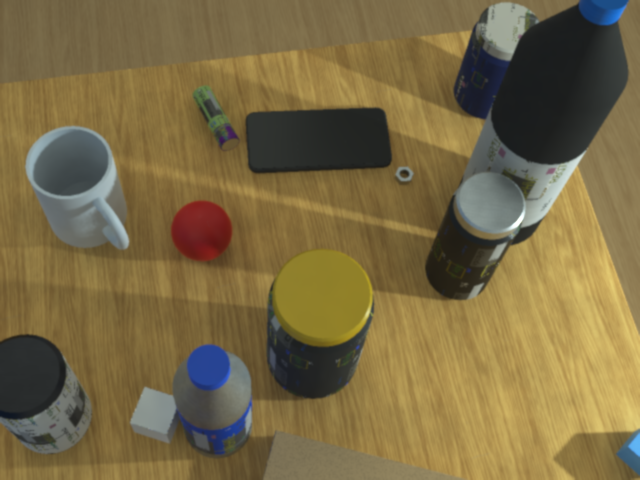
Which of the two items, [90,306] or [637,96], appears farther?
[637,96]

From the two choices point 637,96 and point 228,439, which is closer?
point 228,439

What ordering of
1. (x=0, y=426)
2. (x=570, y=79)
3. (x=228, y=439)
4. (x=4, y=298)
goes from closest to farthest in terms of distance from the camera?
(x=570, y=79), (x=228, y=439), (x=0, y=426), (x=4, y=298)

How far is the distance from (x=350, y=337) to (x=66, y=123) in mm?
410

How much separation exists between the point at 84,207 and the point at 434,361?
0.342 meters

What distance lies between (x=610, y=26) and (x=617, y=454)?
0.380 m

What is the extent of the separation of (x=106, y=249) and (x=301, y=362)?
25.1 cm

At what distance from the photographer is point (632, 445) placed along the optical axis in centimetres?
75.6

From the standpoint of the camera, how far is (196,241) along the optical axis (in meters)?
0.795

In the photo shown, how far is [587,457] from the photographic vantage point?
779 millimetres

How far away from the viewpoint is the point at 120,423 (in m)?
0.767

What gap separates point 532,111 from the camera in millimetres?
677

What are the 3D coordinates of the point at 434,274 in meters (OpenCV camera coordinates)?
(0.106, 0.032, 0.816)

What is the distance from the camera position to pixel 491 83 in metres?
0.869

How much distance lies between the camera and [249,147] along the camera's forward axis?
88.8 cm

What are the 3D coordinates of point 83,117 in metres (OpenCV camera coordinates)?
(-0.241, -0.125, 0.901)

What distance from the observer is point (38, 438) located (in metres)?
0.699
